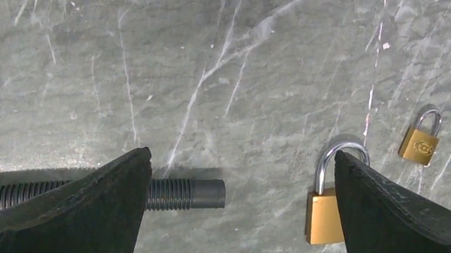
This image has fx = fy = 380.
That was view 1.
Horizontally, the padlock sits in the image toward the right.
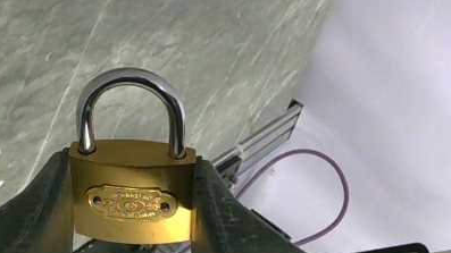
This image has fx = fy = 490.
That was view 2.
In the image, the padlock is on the left.
